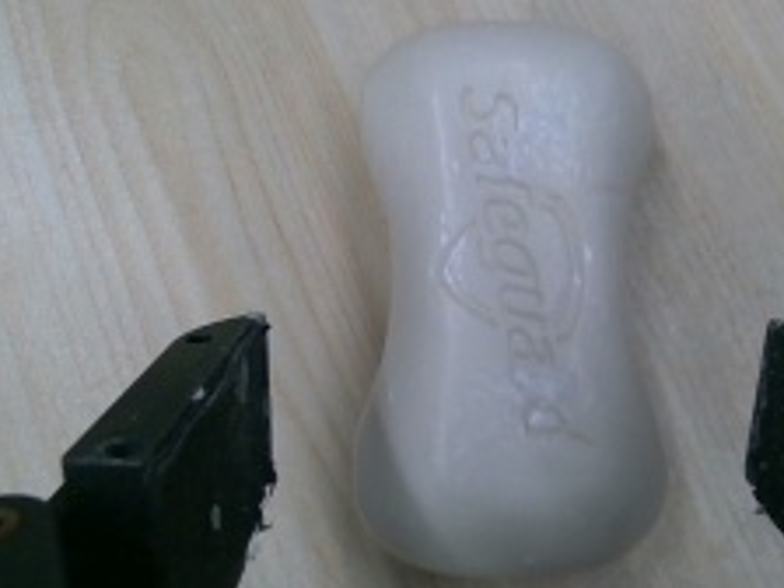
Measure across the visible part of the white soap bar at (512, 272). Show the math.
Real size: about 8.8 cm
Opposite edges: (512, 26), (512, 575)
Apparent size = 575 - 26 = 549 px
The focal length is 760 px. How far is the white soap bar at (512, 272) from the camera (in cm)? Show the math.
Depth = focal length * real size / apparent size = 760 * 8.8 / 549 = 12.2 cm
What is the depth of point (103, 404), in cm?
14.2
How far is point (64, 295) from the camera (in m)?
0.145
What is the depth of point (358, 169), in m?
0.151
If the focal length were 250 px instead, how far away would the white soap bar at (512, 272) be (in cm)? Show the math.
Depth = focal length * real size / apparent size = 250 * 8.8 / 549 = 4.0 cm
